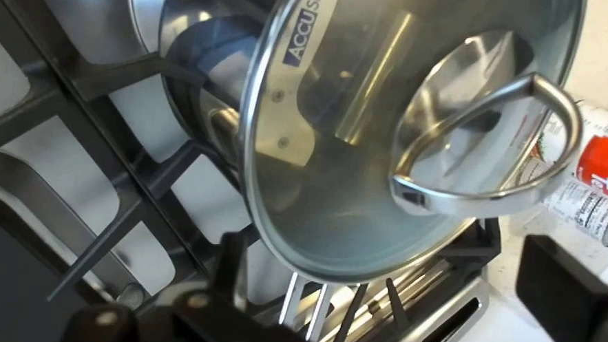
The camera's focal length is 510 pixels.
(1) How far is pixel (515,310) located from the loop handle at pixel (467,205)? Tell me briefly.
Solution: Close to 0.491 m.
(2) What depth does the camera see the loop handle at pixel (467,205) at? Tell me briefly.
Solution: Looks like 0.172 m.
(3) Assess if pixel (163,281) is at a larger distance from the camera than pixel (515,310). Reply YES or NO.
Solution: NO
